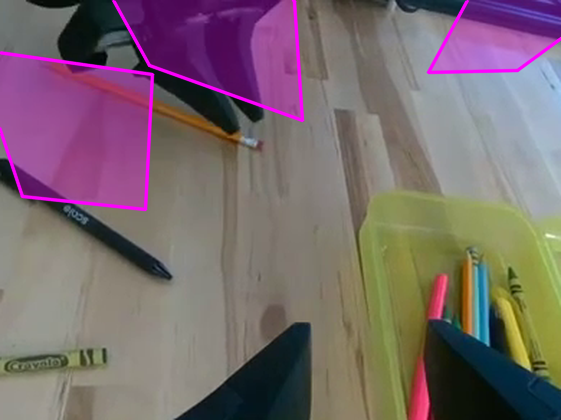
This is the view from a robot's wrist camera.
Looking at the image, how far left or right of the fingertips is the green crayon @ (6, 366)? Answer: left: 17.5 cm
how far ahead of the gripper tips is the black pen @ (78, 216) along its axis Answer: 19.1 cm
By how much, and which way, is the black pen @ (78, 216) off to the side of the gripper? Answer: left: 16.7 cm
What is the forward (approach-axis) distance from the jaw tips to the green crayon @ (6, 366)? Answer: 11.0 cm
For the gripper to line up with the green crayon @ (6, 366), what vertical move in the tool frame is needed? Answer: down: 8.0 cm
